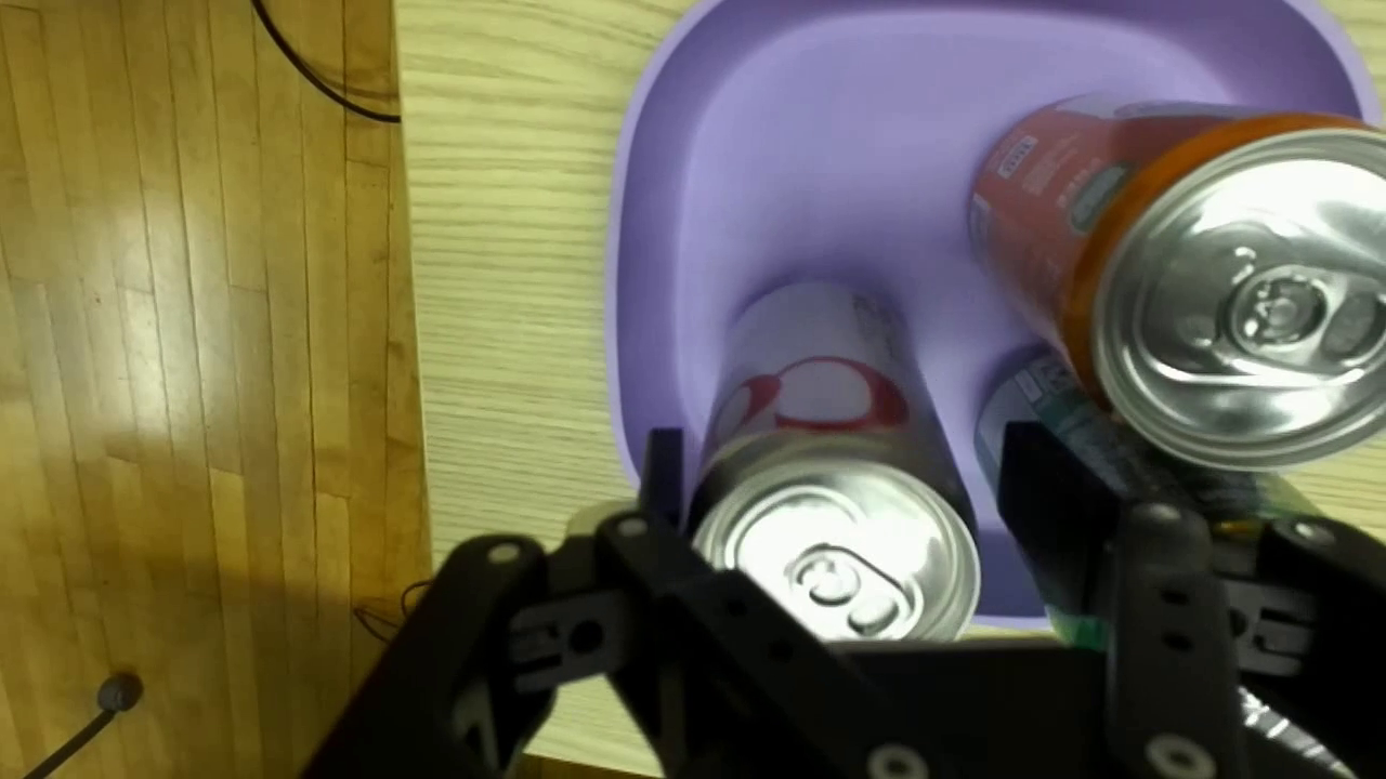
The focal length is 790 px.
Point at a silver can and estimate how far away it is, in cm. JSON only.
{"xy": [829, 499], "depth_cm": 13.9}
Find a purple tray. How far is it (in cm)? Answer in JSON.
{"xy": [820, 115], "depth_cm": 21.8}
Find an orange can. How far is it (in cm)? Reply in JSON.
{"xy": [1172, 261], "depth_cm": 12.1}
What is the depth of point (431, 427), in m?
0.28
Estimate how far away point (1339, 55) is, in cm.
17.1
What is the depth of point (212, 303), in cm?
113.7
